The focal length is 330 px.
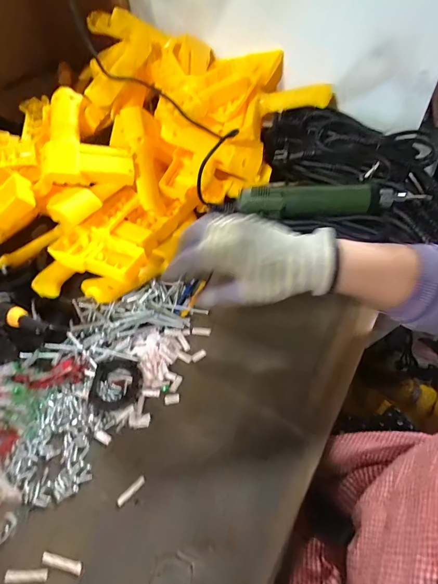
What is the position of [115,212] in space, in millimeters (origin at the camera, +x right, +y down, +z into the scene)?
(-148, -114, 469)

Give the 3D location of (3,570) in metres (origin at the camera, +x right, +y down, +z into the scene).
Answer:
(-0.180, 0.233, 0.275)

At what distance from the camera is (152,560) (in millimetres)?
271

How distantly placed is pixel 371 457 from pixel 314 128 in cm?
45.1

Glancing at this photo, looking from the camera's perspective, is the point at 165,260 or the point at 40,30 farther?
the point at 40,30

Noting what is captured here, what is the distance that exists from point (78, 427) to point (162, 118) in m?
0.415

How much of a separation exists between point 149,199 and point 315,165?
0.256 metres

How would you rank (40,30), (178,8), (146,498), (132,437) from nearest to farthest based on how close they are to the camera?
1. (146,498)
2. (132,437)
3. (178,8)
4. (40,30)

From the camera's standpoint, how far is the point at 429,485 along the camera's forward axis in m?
0.222

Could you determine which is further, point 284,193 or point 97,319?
point 284,193

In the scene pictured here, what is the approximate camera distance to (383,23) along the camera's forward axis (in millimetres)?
342

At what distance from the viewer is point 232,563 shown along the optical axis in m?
0.264

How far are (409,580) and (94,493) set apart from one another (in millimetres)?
255

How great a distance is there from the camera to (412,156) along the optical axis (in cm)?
46.8

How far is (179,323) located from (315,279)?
0.596 feet

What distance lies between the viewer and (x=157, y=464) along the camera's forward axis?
0.315 metres

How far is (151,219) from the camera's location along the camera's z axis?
495 mm

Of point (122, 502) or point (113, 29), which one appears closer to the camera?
point (122, 502)

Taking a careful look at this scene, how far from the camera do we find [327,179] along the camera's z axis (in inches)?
19.90

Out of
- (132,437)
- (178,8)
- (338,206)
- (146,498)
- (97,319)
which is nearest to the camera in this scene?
(146,498)

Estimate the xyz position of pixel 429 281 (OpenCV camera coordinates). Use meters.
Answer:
(0.200, -0.010, 0.311)

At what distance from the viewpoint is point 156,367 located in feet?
1.232

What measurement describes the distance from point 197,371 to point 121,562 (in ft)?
0.585
